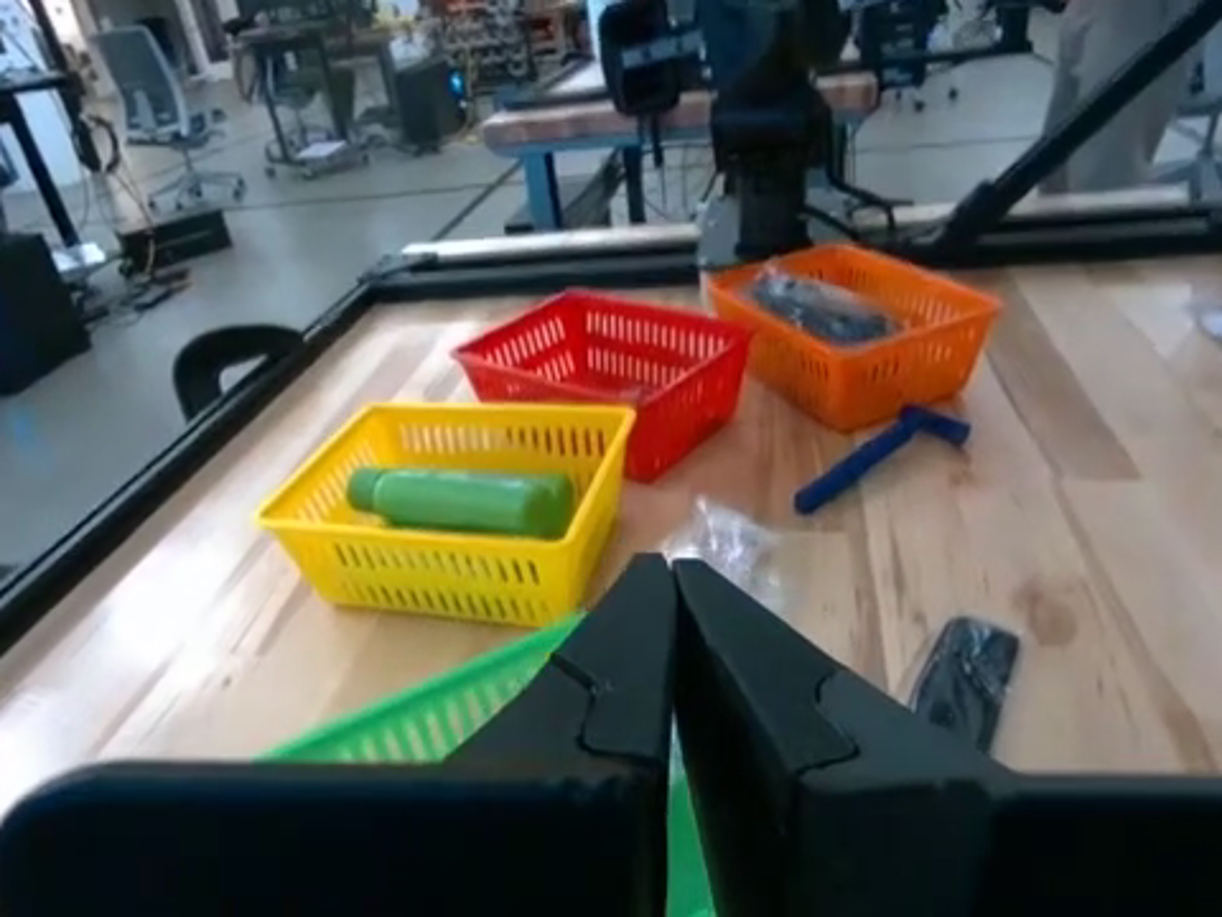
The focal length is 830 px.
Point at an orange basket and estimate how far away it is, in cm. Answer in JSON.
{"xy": [849, 383], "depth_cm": 44.6}
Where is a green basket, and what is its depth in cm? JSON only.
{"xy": [413, 727], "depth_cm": 26.4}
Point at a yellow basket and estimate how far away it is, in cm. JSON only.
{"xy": [474, 576], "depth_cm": 35.1}
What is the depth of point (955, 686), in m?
0.303
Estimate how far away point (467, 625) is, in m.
0.372
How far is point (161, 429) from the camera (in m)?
2.563
